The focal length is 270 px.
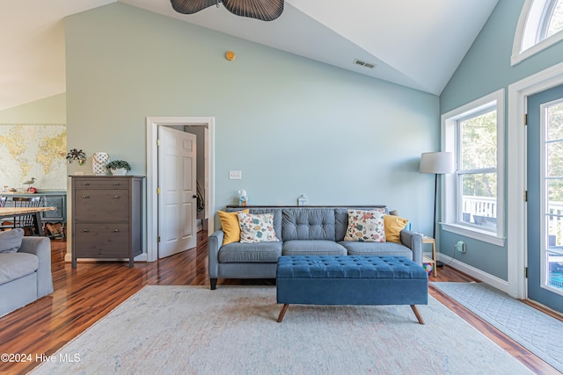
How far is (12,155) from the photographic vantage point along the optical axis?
6.00 m

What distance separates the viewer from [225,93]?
3.95 metres

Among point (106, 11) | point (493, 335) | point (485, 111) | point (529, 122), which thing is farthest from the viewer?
point (106, 11)

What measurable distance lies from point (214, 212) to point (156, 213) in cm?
90

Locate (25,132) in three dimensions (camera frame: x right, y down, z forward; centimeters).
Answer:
(-566, -123, 605)

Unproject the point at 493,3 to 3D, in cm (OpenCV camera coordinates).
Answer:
(224, -195, 288)

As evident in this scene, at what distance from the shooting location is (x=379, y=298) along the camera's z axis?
213 centimetres

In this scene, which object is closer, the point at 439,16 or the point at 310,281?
the point at 310,281

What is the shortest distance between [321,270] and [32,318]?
243 cm

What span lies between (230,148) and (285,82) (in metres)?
1.24

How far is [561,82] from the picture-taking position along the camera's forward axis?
2256mm

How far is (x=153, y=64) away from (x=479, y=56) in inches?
166

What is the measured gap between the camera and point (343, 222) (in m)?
3.52

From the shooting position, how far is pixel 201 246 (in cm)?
490

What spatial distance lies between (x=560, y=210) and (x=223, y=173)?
3.66 m

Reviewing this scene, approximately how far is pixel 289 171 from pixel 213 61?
76.4 inches

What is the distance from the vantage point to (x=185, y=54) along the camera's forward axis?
3934 millimetres

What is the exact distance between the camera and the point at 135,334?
2023mm

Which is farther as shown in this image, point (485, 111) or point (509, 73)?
point (485, 111)

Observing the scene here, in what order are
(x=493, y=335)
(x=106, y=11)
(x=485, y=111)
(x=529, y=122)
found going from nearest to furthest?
(x=493, y=335) < (x=529, y=122) < (x=485, y=111) < (x=106, y=11)

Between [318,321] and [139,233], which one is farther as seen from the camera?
[139,233]

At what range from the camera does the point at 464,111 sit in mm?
3439

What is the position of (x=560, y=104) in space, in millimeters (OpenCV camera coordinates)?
(2400, -718, 2346)
